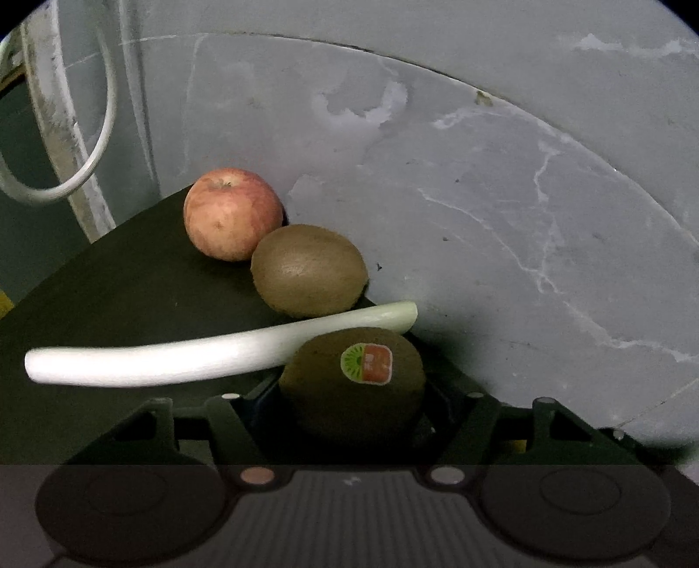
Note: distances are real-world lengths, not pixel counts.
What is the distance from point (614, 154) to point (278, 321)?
0.594 feet

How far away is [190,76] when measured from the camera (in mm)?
198

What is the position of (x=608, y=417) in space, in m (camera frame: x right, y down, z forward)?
(0.134, 0.060, 0.125)

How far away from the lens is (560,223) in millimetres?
101

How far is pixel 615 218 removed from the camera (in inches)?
3.26

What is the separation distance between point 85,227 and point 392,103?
22.05 inches

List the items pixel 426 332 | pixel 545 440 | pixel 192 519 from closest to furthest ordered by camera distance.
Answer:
pixel 192 519
pixel 545 440
pixel 426 332

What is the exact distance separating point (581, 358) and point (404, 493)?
12.1 cm

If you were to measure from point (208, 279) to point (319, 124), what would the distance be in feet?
0.390

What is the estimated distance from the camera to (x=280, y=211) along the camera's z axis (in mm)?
201

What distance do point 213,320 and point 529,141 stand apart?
7.19 inches

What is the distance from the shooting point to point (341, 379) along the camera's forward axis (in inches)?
4.82

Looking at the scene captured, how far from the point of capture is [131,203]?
1.399 ft

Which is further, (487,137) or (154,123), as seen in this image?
(154,123)

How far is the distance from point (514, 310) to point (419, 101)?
0.101m

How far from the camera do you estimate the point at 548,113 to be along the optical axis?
0.262 feet

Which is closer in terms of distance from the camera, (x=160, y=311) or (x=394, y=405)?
(x=394, y=405)

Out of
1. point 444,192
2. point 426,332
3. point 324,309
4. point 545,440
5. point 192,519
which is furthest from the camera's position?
point 426,332

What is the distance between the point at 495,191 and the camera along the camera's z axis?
0.113 m

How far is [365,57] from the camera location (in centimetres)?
11.0

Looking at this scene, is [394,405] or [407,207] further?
[407,207]

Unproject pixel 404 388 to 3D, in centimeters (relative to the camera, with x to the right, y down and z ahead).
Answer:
(1.9, 3.3, 12.3)

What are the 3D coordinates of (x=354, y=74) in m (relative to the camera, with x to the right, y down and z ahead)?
(0.000, -0.102, 0.119)
